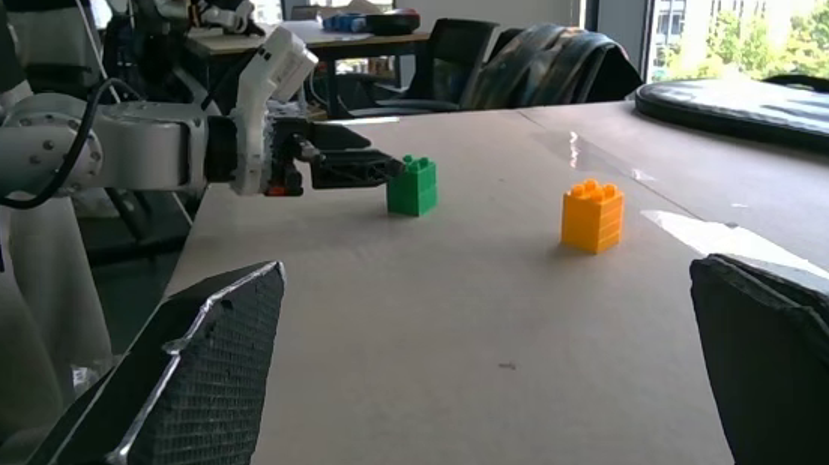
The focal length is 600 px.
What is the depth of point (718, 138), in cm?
67.5
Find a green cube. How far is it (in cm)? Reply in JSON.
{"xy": [412, 192], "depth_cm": 46.7}
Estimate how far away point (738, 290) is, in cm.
8.5
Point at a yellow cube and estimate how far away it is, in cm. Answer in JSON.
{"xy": [592, 215], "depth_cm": 39.5}
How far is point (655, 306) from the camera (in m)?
0.338
